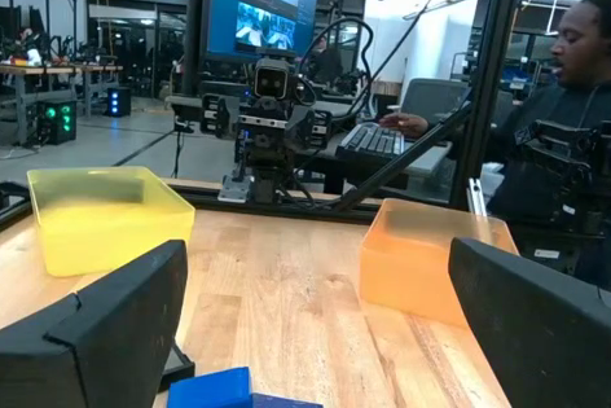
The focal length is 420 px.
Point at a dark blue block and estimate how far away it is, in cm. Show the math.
Position in the image: (220, 389)
Edge pixels: (170, 387), (250, 387)
Size in pixels = 250 − 170 = 80 px
Actual size ≈ 6.2 cm
Depth = focal length × actual size ÷ size in pixels = 420 × 6.2 ÷ 80 = 32.5 cm
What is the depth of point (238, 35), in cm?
122.7
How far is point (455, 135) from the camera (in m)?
0.769
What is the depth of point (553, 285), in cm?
7.5
